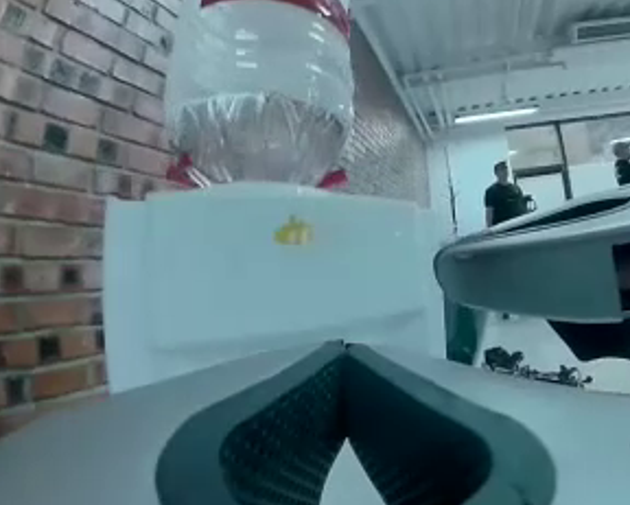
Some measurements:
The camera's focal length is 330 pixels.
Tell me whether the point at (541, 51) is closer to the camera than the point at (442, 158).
Yes
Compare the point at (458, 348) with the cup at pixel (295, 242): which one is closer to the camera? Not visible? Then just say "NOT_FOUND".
NOT_FOUND
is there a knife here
No
